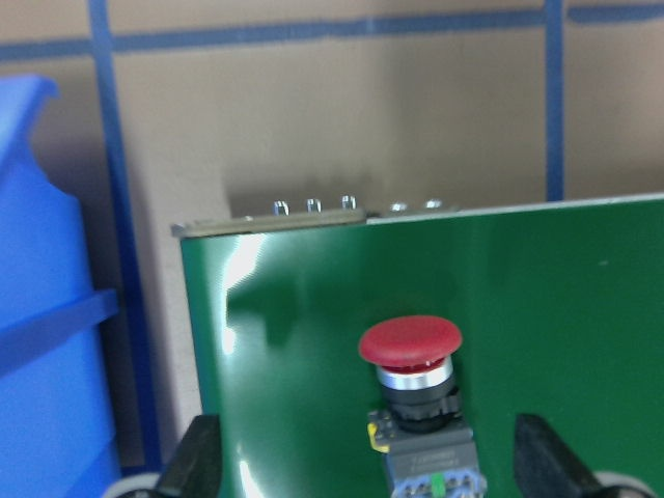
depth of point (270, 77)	258 mm
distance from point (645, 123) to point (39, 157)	334 mm
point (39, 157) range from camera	261 mm
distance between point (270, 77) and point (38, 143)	130 mm
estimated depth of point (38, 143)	260 mm
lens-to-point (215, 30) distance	255 mm
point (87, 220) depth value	266 mm
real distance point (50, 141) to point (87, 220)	46 mm
